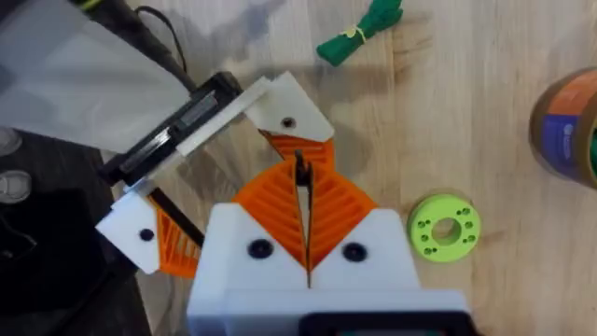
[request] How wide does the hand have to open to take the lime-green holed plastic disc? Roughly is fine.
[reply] 0.09 metres
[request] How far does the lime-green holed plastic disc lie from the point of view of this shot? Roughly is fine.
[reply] 0.42 metres
